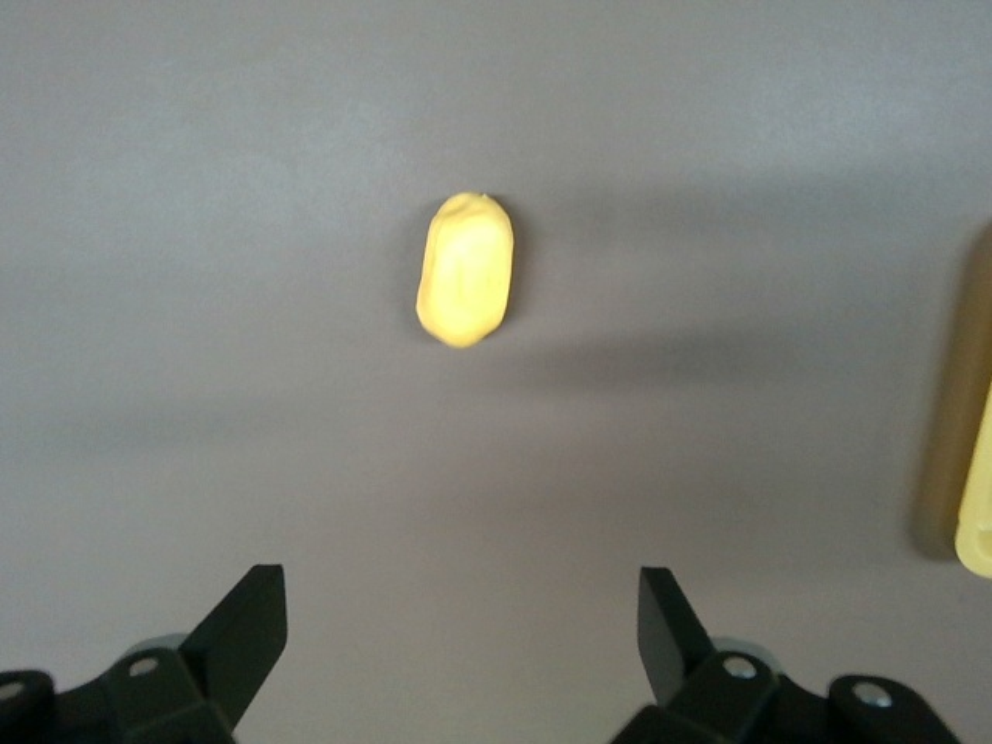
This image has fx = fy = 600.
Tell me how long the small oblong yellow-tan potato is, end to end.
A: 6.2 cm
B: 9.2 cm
B
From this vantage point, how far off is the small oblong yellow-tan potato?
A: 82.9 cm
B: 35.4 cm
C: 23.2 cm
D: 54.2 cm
B
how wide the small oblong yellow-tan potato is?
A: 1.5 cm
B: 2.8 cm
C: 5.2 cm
C
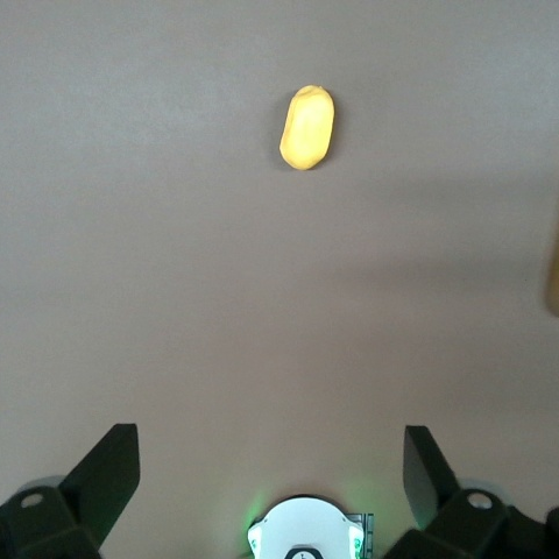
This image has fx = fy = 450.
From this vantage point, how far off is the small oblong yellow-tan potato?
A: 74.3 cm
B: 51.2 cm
B
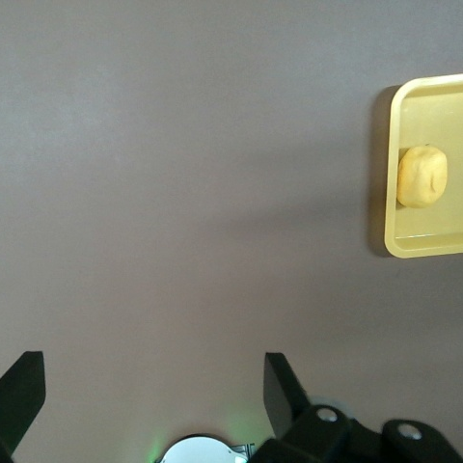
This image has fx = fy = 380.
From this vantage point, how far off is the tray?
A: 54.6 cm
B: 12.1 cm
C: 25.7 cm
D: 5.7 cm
A
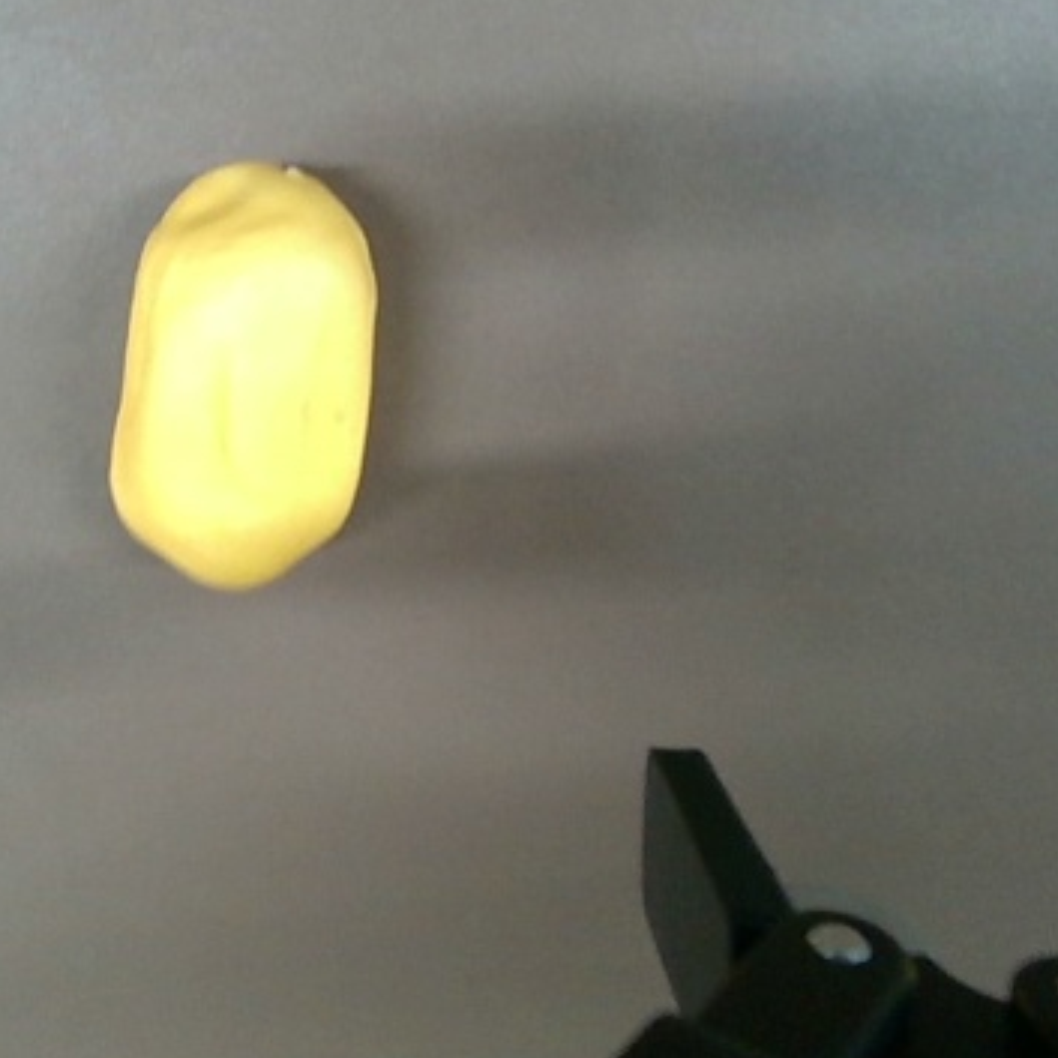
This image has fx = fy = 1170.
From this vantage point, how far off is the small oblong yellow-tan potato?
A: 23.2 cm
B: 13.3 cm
A
